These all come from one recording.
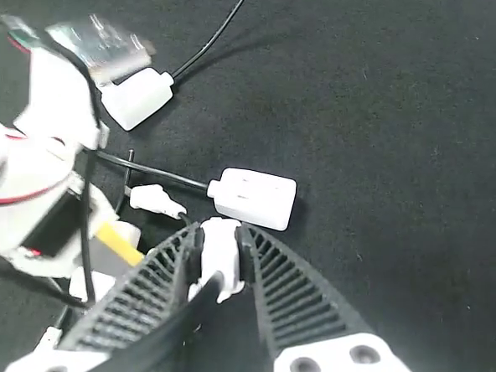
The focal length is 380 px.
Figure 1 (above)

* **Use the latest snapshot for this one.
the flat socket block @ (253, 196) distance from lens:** 23.3 cm
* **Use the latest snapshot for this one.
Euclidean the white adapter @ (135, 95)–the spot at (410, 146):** 19.9 cm
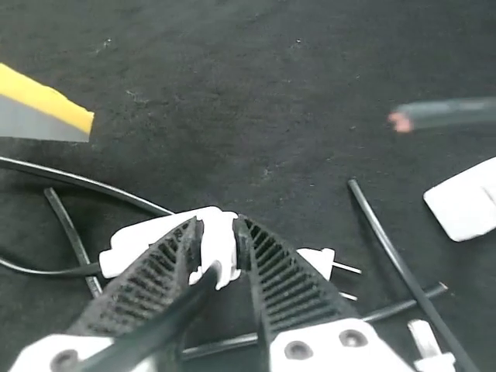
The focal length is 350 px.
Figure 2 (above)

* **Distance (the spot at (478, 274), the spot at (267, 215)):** 11.0 cm
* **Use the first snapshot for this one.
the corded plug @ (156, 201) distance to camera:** 24.6 cm
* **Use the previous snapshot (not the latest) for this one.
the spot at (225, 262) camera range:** 12.3 cm
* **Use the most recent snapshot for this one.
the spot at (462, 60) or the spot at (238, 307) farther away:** the spot at (462, 60)
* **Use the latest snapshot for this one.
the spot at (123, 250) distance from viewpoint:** 14.5 cm
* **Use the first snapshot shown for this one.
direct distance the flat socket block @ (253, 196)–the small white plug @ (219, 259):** 11.2 cm
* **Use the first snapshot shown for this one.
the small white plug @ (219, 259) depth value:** 12.3 cm
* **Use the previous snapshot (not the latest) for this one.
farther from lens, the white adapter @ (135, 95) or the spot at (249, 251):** the white adapter @ (135, 95)
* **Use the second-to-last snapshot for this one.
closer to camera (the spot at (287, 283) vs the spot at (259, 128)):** the spot at (287, 283)
